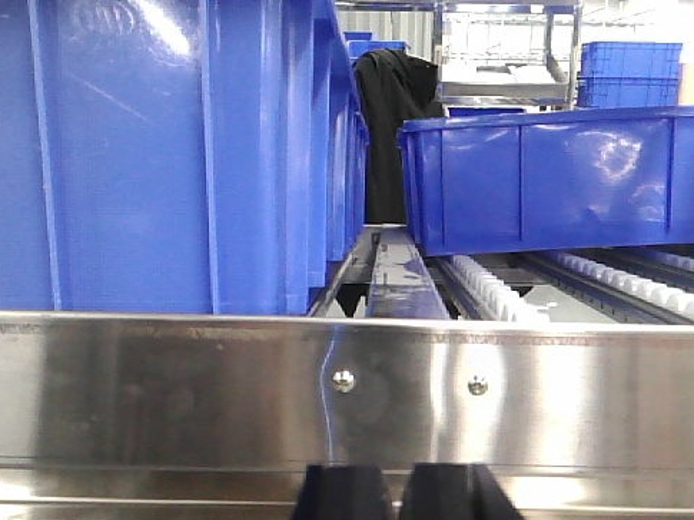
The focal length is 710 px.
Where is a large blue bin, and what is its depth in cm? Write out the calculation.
Pixel: (651, 175)
Endpoints: (588, 110), (594, 244)
Apparent size = √((594 - 588)² + (244 - 110)²) = 134 px
Actual size ≈ 16.6 cm
Depth = focal length · actual size / apparent size = 710 · 16.6 / 134 = 88.0 cm
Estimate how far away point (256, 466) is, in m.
0.306
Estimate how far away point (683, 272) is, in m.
0.869
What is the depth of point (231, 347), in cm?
29.4
